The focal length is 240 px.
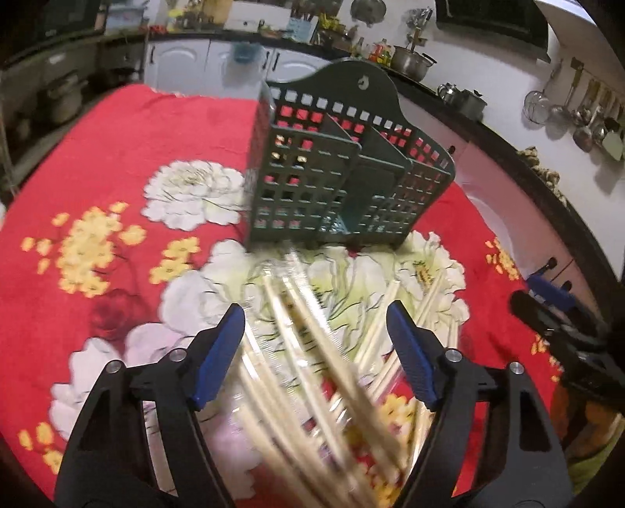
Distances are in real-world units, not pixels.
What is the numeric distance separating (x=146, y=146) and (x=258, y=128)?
20.2cm

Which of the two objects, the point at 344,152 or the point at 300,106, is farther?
the point at 300,106

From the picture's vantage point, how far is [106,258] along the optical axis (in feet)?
0.462

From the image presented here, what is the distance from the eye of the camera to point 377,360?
162 mm

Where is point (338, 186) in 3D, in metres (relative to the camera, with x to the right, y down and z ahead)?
(0.019, -0.046, 0.173)

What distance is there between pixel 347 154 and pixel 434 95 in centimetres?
130.1

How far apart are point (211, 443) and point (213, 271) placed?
0.120 metres

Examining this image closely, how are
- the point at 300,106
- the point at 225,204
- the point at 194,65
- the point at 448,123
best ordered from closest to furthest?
1. the point at 300,106
2. the point at 225,204
3. the point at 448,123
4. the point at 194,65

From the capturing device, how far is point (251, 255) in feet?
0.621

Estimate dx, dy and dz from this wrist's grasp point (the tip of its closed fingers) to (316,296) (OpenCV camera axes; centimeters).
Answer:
(0.4, 0.2, 5.1)

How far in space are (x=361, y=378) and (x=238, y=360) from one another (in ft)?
0.278

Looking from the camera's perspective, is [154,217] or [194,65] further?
[194,65]

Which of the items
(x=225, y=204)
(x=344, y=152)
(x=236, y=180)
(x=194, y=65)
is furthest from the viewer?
(x=194, y=65)

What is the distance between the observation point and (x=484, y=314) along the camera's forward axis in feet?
0.765

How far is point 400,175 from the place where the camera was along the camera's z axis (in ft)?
0.584

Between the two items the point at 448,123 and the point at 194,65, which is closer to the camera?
the point at 448,123

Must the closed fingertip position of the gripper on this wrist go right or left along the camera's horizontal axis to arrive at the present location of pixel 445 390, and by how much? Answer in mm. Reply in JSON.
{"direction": "right", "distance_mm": 43}

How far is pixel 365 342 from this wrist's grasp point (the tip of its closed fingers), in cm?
6.7

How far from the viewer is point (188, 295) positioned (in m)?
0.149

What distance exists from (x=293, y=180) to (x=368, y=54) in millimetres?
1917

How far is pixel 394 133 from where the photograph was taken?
0.224 m

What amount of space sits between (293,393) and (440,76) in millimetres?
1736

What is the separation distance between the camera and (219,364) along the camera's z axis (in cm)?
8.1

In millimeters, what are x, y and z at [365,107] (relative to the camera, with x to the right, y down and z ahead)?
(50, -133, 195)

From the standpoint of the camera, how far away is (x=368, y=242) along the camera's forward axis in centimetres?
24.4

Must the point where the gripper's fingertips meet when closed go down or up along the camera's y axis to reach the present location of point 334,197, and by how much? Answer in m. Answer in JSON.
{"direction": "up", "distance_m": 0.074}

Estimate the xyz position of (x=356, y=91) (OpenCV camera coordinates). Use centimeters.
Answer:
(3.9, -14.1, 18.0)
